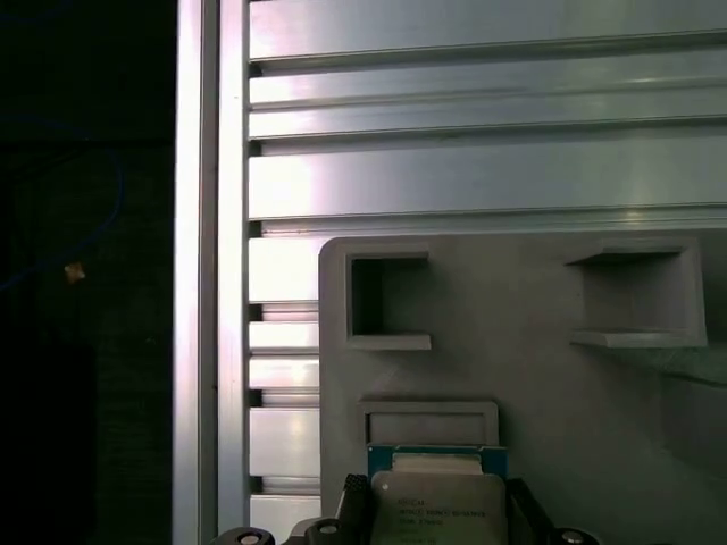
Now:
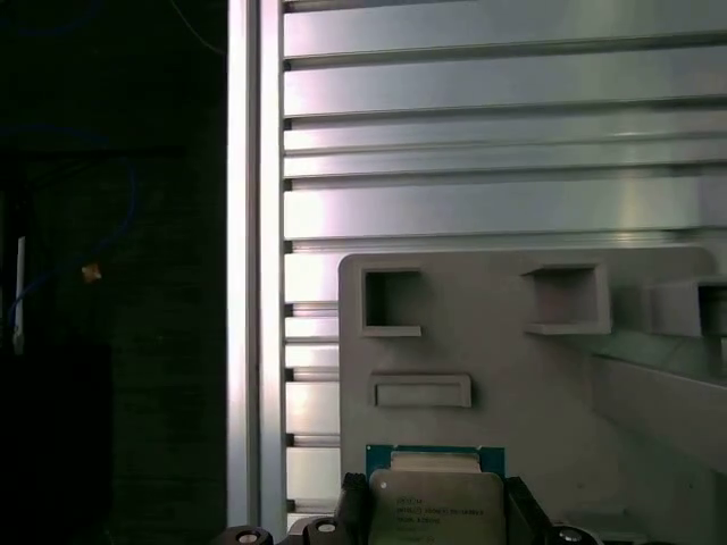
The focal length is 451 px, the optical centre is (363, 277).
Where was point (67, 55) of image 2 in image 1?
[50, 41]
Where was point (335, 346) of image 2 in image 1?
[315, 361]
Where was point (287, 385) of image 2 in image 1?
[252, 411]
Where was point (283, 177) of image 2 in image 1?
[248, 138]
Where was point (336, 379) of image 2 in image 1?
[316, 405]
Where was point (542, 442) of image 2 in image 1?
[595, 492]
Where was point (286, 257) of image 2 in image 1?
[251, 242]
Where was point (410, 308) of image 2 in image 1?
[415, 309]
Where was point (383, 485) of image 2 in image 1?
on the gripper
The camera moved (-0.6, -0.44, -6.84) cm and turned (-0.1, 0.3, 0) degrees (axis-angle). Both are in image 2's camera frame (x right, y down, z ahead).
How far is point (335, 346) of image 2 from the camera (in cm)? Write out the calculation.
Same point in image 1: (315, 361)
Lens distortion: small
With the camera's turn undone = (315, 361) rotated by (0.1, -0.3, 0) degrees = (313, 360)
Parallax in x = 313 - 335 = -22 px
Pixels from centre = 313 - 363 = -50 px
Depth = (focal length * move right - pixels from centre * move ahead) / parallax = (451 * (-0.6) - (-50) * (-6.84)) / (-22) = (-270.6 - 342) / (-22) = -612.6 / (-22) = 27.8 cm
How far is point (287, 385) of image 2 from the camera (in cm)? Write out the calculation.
Same point in image 1: (252, 411)
Lens distortion: small
With the camera's turn undone = (252, 411) rotated by (0.1, -0.3, 0) degrees = (250, 410)
Parallax in x = 250 - 287 = -37 px
Pixels from centre = 250 - 363 = -113 px
Depth = (focal length * move right - pixels from centre * move ahead) / parallax = (451 * (-0.6) - (-113) * (-6.84)) / (-37) = (-270.6 - 772.92) / (-37) = -1043.52 / (-37) = 28.2 cm
